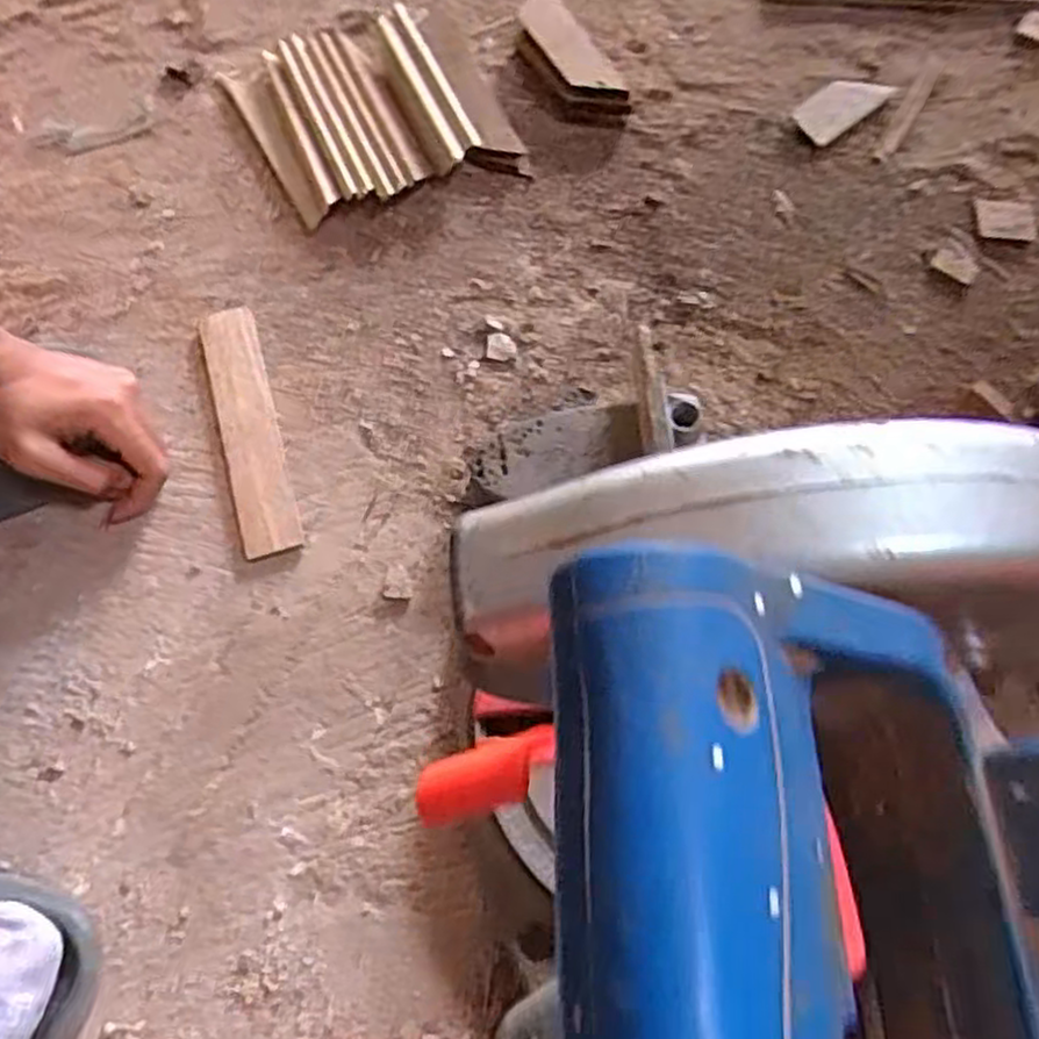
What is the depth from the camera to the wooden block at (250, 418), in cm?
56.2
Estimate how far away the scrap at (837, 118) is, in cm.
66.4
